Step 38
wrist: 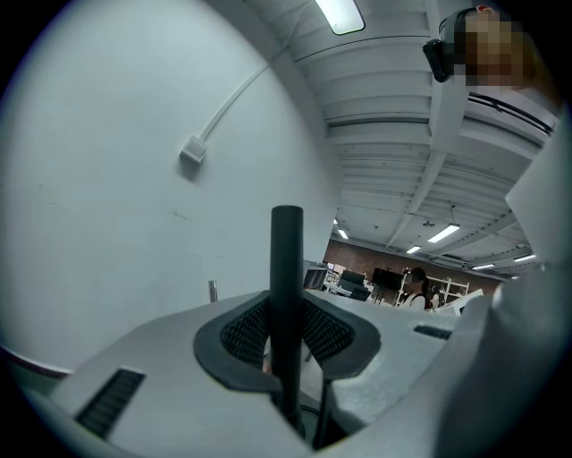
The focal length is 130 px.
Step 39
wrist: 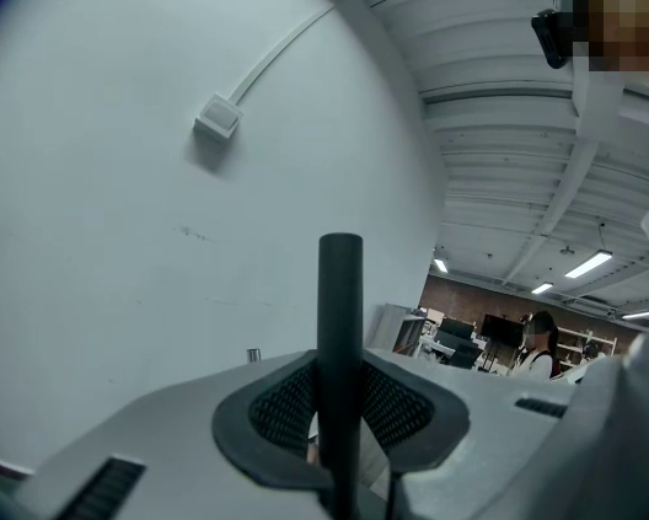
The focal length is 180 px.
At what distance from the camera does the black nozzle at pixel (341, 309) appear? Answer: approximately 96 mm
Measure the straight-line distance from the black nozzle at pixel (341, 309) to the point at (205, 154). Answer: approximately 492 mm
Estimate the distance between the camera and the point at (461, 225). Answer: approximately 2834 mm
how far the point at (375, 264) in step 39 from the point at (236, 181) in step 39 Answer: approximately 775 mm
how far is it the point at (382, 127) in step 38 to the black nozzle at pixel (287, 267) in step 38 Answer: approximately 1819 mm
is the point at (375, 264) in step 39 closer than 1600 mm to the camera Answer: yes
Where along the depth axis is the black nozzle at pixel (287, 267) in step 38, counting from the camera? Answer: approximately 95 mm
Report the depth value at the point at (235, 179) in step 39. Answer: approximately 438 mm
